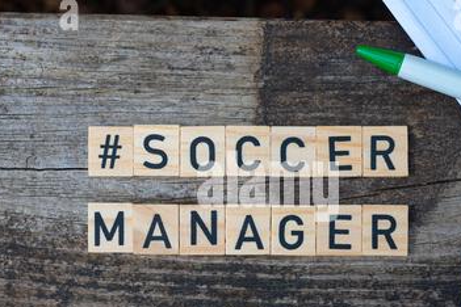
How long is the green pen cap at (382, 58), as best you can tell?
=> 19 mm
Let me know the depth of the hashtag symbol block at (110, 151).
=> 504 mm
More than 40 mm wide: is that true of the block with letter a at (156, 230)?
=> no
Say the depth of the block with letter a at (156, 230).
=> 503 mm
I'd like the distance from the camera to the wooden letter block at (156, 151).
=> 502 mm
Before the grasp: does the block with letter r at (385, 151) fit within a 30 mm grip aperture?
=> yes
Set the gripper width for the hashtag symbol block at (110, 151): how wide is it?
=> 17 mm
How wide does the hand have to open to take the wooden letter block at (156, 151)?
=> 18 mm
